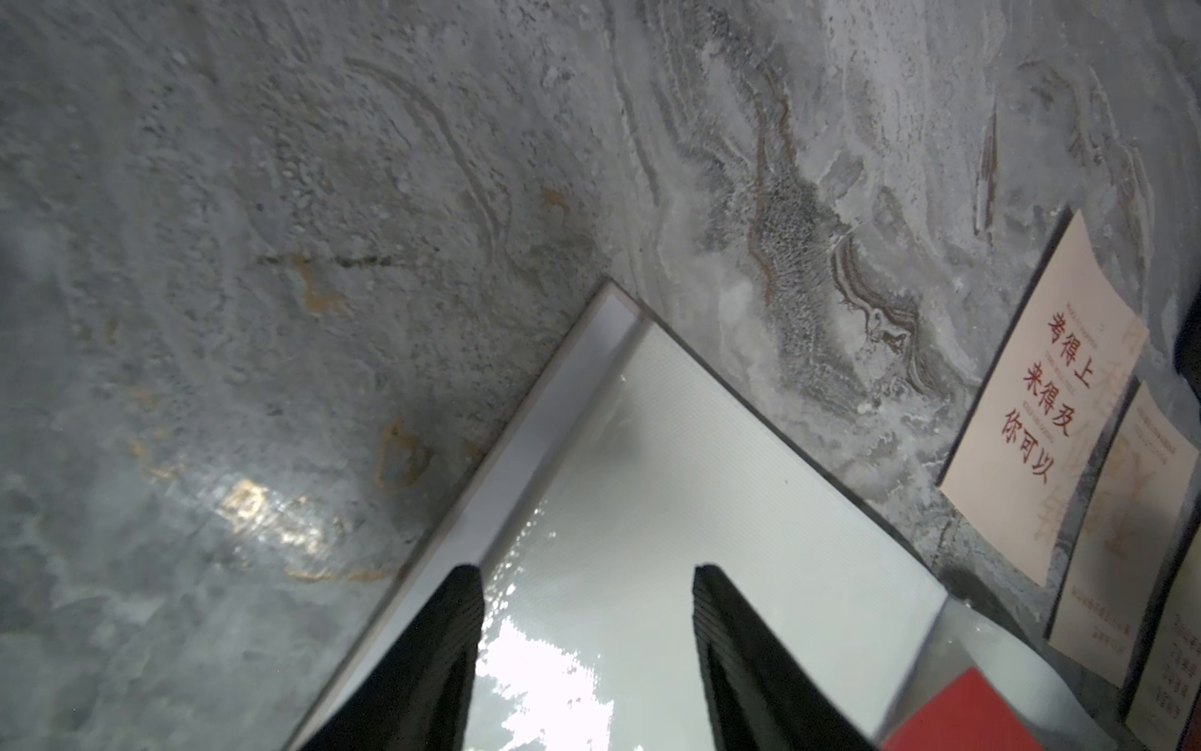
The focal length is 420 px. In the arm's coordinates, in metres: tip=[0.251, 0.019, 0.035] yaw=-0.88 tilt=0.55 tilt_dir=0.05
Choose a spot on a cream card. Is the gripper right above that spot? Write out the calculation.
Cream card: at (1057, 384)
Going straight down, the gripper lands at: (566, 551)
Gap right in the image: about 0.254 m
Gap up in the image: about 0.033 m
Image right, in the arm's axes = (cos(yaw), sin(yaw)) = (cos(-0.88), sin(-0.88)) = (0.637, -0.771)
Image up, in the arm's axes = (-sin(yaw), cos(yaw)) = (0.771, 0.637)
Move = gap right * image right + gap up * image up = 0.254 * (0.637, -0.771) + 0.033 * (0.771, 0.637) = (0.187, -0.175) m
New position = tip + move = (0.251, 0.019) + (0.187, -0.175) = (0.438, -0.156) m
Distance to move = sqrt(0.187^2 + (-0.175)^2) = 0.256 m
Lined up (within 0.02 m)? 0.256 >= 0.02, so no
